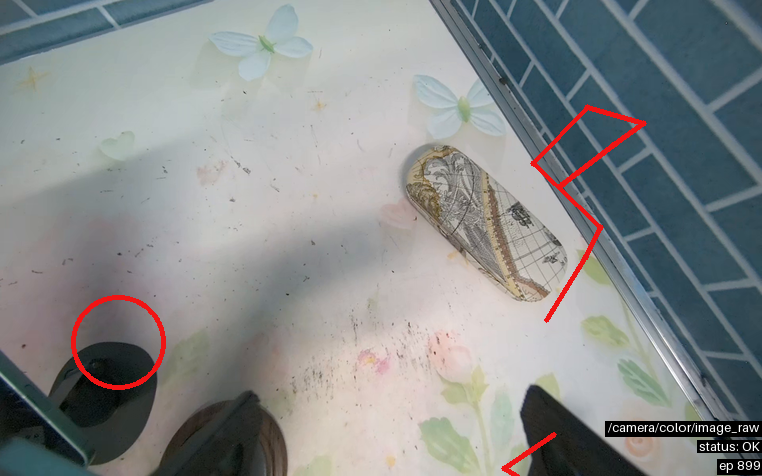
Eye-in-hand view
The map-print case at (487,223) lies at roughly 23 cm from the camera.
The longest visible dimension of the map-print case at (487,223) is 15 cm.
